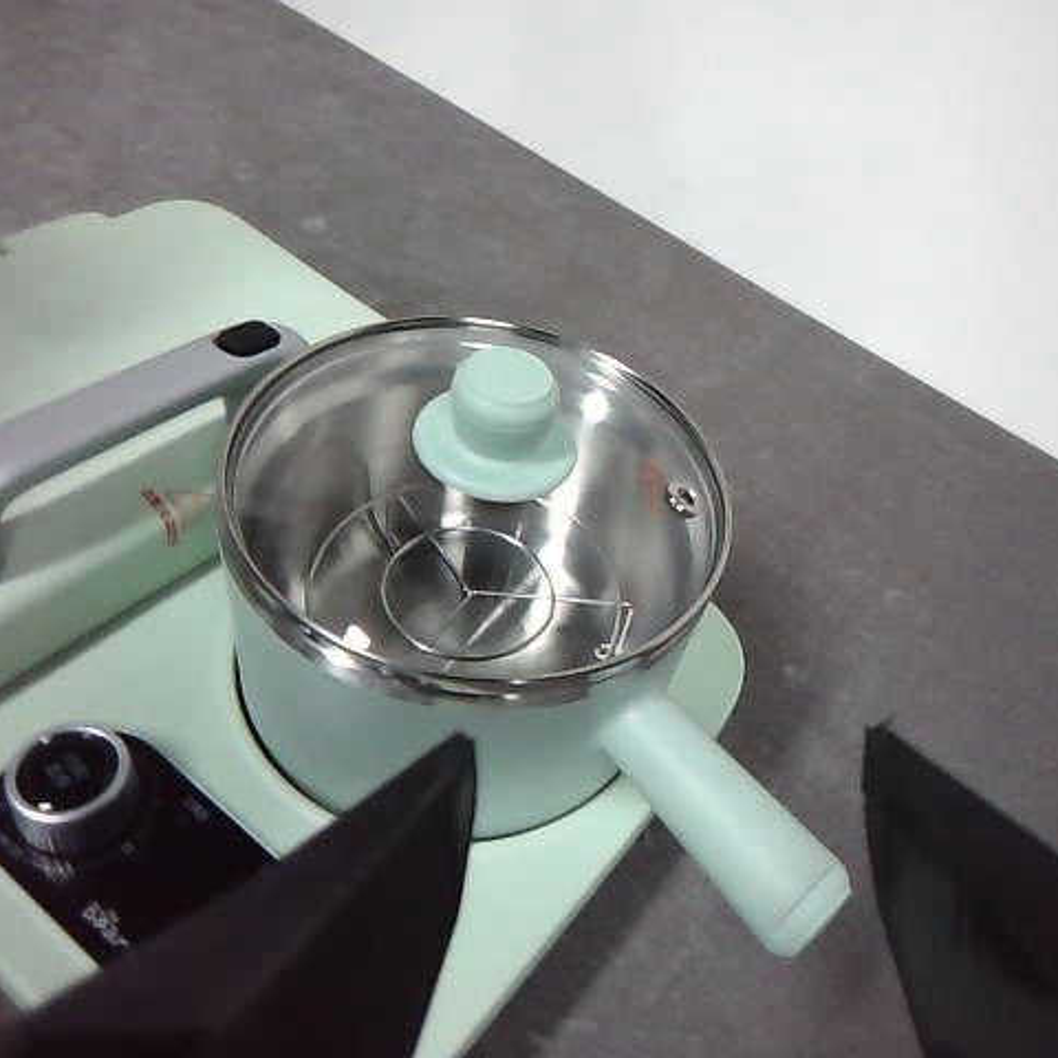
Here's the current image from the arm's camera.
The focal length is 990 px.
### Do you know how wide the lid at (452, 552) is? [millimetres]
Approx. 153 millimetres

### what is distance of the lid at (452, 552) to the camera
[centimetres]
Approx. 37.2 centimetres

